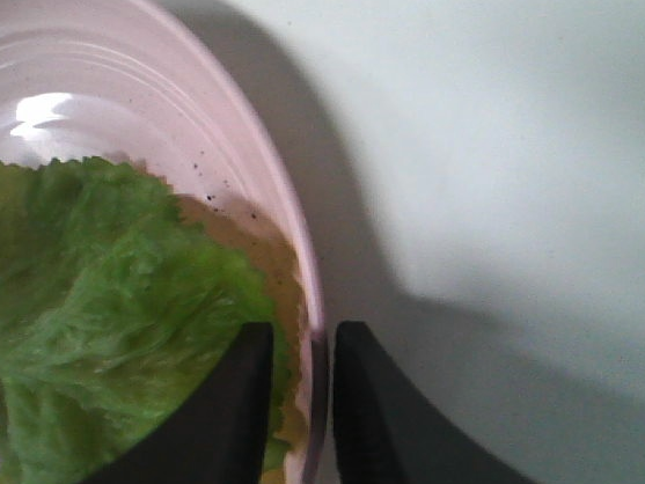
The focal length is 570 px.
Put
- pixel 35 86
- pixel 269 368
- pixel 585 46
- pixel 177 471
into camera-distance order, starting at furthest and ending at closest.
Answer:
pixel 35 86 > pixel 585 46 > pixel 269 368 > pixel 177 471

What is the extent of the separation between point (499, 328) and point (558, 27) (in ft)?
0.226

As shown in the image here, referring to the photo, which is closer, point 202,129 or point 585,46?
point 585,46

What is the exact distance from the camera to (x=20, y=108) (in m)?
0.176

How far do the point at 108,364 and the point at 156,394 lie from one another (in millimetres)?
15

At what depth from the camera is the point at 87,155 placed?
6.66 inches

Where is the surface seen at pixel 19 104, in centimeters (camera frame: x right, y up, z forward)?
(-9.4, 4.3, 17.6)

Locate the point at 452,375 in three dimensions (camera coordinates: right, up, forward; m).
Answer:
(0.031, -0.032, 0.140)

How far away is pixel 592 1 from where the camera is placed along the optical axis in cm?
12.5

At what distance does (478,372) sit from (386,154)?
0.057m

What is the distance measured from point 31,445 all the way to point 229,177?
3.51 inches

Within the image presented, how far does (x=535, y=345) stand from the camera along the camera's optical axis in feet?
0.437

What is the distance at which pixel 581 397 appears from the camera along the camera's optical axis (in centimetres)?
13.0

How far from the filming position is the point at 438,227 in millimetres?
139

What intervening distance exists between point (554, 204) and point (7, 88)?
161 mm

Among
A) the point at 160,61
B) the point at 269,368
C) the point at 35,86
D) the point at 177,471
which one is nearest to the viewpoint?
the point at 177,471

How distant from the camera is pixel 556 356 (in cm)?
13.2

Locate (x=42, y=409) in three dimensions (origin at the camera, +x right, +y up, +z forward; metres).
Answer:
(-0.075, -0.045, 0.155)

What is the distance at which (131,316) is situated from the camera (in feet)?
0.466

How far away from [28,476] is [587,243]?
15.3 cm

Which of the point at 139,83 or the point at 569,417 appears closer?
the point at 569,417

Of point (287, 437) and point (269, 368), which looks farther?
point (287, 437)

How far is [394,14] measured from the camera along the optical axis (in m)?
0.140
